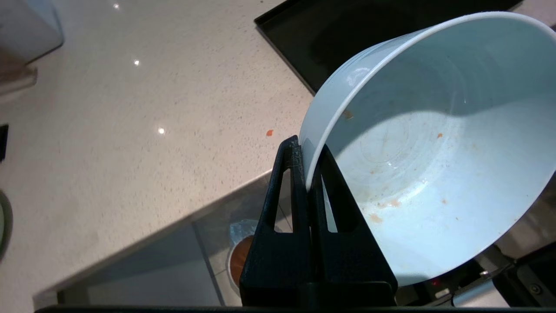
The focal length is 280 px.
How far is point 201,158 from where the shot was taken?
42.5 cm

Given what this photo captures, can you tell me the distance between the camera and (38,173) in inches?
17.85

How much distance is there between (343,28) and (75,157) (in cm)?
49.6

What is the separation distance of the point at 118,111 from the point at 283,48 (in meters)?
0.302

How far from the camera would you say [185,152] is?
43.2 centimetres

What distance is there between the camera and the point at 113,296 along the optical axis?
21.50 inches

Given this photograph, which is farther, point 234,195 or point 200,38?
point 200,38

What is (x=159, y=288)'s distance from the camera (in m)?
0.711

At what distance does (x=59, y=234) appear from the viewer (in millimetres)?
413

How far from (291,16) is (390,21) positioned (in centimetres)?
17.0

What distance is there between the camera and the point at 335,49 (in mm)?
460

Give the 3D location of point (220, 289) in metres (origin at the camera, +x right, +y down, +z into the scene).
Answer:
(-0.239, 0.520, 1.138)

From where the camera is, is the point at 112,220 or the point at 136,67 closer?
the point at 112,220

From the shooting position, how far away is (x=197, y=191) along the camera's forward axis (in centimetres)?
40.8

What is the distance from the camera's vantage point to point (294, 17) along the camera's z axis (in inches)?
19.49

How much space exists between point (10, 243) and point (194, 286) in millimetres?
573

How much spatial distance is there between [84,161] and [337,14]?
1.617ft

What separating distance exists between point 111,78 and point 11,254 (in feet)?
1.040

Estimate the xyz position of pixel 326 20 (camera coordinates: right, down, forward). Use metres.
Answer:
(0.082, -0.246, 0.484)

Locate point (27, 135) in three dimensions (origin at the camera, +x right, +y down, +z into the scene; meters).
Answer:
(-0.441, -0.046, 0.483)
